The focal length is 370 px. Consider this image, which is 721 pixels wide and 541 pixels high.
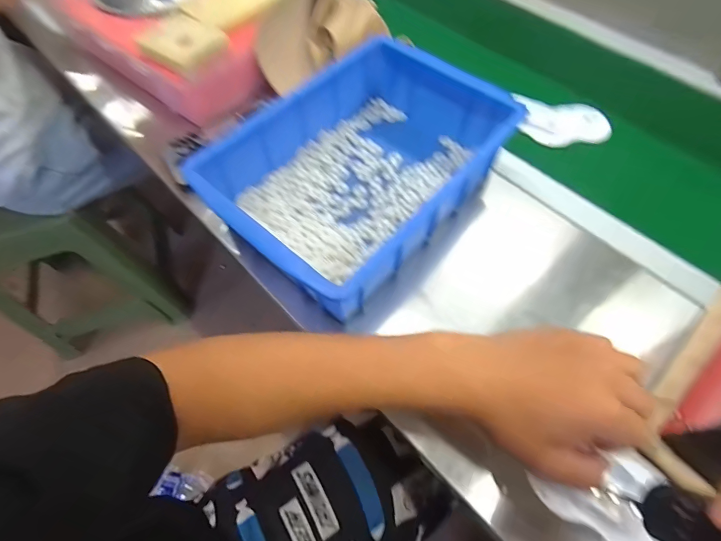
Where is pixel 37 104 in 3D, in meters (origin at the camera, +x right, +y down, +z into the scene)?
(-0.540, -0.277, 0.625)

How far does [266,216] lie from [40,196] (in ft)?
1.92

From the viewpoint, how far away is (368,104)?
19.59 inches

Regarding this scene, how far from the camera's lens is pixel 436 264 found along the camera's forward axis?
1.661ft

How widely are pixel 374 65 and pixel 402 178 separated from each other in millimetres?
151

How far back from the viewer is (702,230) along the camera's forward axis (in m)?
0.45

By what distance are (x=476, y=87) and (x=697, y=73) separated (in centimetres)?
34.7

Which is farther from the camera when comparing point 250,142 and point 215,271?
point 215,271

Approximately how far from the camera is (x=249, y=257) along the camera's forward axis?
383mm

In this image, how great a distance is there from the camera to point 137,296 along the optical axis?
1.04 metres

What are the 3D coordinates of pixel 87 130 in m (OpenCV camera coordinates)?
(-0.513, -0.264, 0.705)

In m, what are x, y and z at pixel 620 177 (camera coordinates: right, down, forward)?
(0.371, -0.133, 0.535)

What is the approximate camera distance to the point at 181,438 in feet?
0.94

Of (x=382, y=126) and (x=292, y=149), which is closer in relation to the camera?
(x=292, y=149)

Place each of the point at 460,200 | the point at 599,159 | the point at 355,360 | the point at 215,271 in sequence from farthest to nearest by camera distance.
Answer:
the point at 215,271 > the point at 599,159 > the point at 460,200 > the point at 355,360

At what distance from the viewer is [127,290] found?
1.02 m

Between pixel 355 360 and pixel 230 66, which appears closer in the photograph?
pixel 355 360

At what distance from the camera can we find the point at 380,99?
499mm

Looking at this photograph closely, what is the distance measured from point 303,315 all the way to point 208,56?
0.33 metres

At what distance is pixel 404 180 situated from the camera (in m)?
0.44

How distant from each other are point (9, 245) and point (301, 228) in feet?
2.53

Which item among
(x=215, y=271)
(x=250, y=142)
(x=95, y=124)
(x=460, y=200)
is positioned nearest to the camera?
(x=250, y=142)

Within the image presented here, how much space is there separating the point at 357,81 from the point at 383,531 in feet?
1.68
